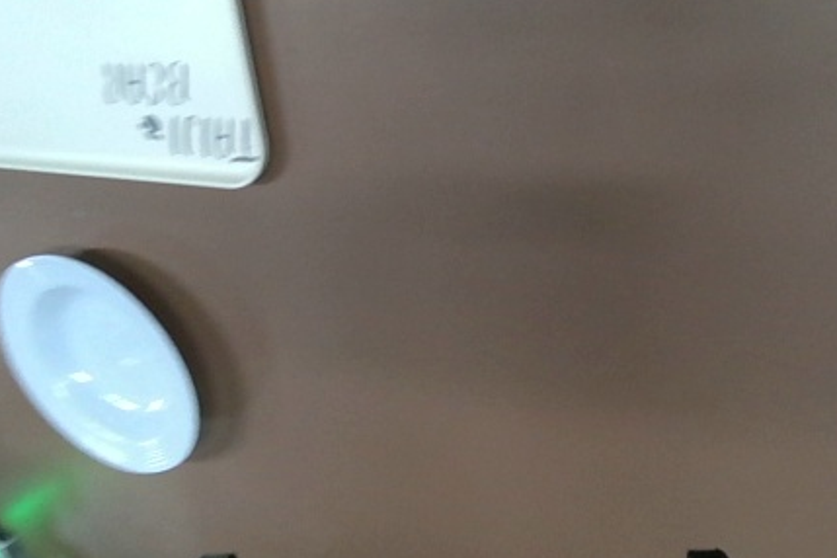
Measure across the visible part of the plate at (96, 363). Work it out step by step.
Real span ~ 22.3 cm
Edges: (4, 272), (187, 456)
Span in the image = sqrt((187 - 4)**2 + (456 - 272)**2) = 260 px
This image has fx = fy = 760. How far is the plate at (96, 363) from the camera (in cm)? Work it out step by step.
Depth = focal length * real span / span in the image = 760 * 22.3 / 260 = 65.2 cm
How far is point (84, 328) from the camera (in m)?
0.676
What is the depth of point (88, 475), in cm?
81.1
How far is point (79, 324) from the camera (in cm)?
67.6
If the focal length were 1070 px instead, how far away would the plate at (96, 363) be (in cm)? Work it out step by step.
Depth = focal length * real span / span in the image = 1070 * 22.3 / 260 = 91.8 cm
